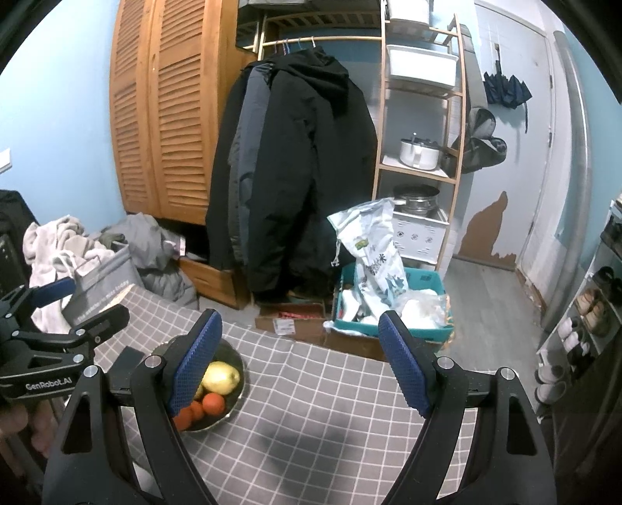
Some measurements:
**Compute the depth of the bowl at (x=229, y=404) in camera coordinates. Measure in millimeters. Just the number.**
365

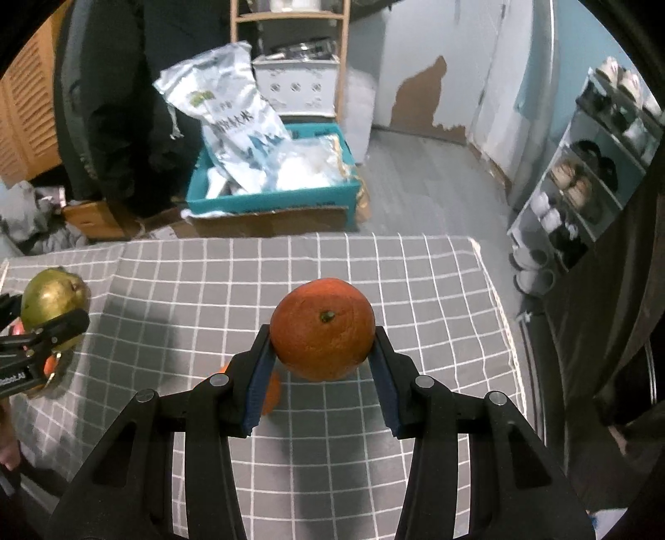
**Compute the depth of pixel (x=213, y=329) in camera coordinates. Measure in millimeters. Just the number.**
295

